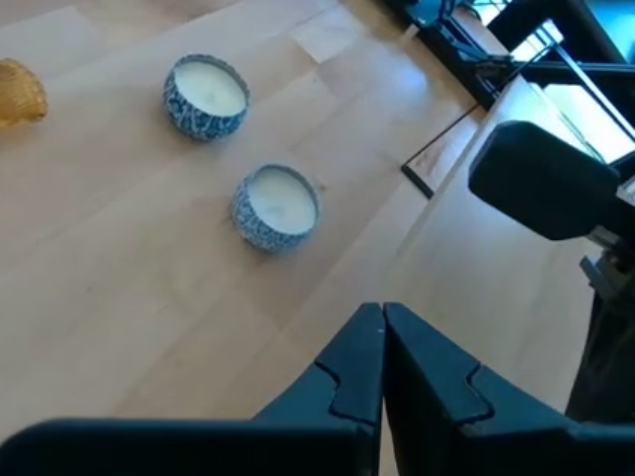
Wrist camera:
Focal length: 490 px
Can you tell me whether point [126, 398] or point [334, 125] is closer to the camera? Reply in plain English.
Answer:
Looking at point [126, 398] and point [334, 125], the camera sits closer to point [126, 398].
Of point [400, 6] and point [568, 269], which has the smaller depth? Reply in plain English.
Answer:
Of point [400, 6] and point [568, 269], the lower depth value goes to point [568, 269].
Looking at this photo, what's the depth of point [303, 317]? Reply in plain English.
Answer:
In camera coordinates, point [303, 317] has a depth of 35.8 centimeters.
If I'm looking through this camera, how far away is point [252, 204]? Reply in plain English.
Answer:
From the look of it, point [252, 204] is 33.3 centimeters from the camera.
please estimate depth for point [69, 177]
Reply in plain English.
Answer:
The camera sees point [69, 177] at a depth of 31.5 centimeters.
Next, the distance between point [69, 177] and point [568, 269]. Reply in plain English.
Answer:
Point [568, 269] lies at a distance from point [69, 177] of about 31.8 centimeters.
